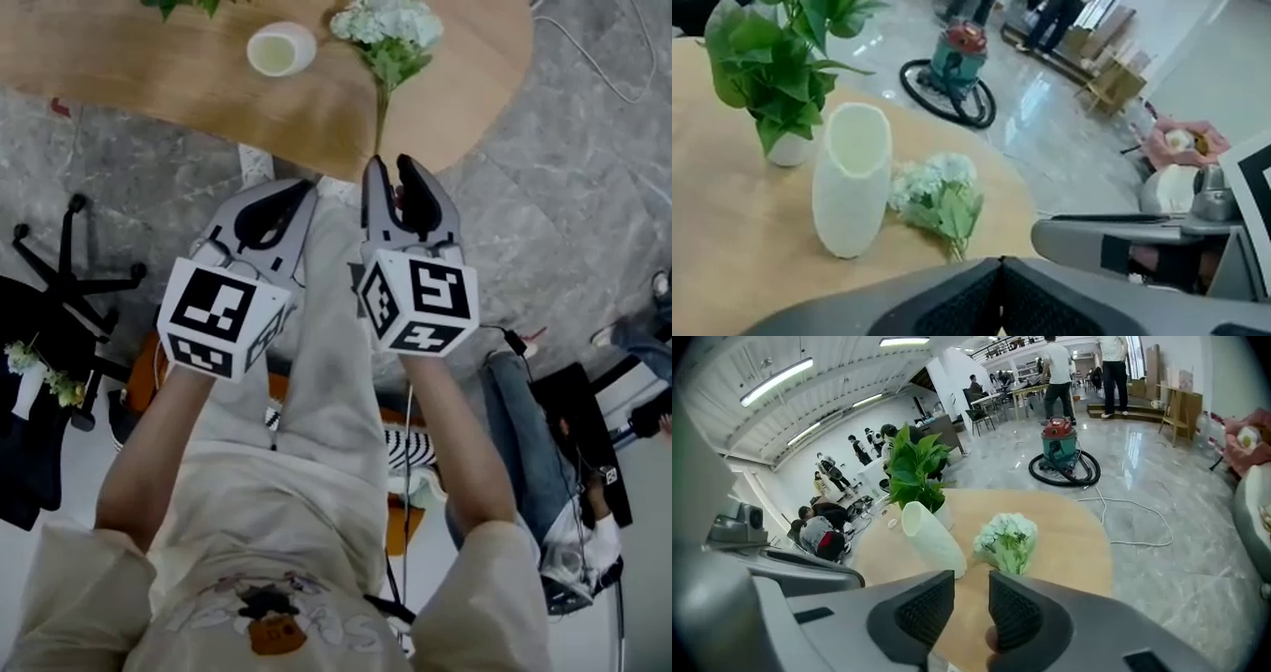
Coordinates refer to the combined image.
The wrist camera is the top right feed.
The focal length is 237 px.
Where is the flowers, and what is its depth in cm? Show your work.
Position in the image: (937, 196)
Edges: (903, 168), (978, 217)
Size in pixels = √((978 − 903)² + (217 − 168)²) = 90 px
Physical size ≈ 12.8 cm
Distance = focal length × physical size ÷ size in pixels = 237 × 12.8 ÷ 90 = 33.7 cm
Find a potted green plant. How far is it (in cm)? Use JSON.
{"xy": [791, 49], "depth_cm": 18.3}
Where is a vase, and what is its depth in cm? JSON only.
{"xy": [854, 179], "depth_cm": 16.1}
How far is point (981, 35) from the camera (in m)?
1.360
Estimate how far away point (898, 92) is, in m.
1.287
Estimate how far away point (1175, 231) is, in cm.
10.4
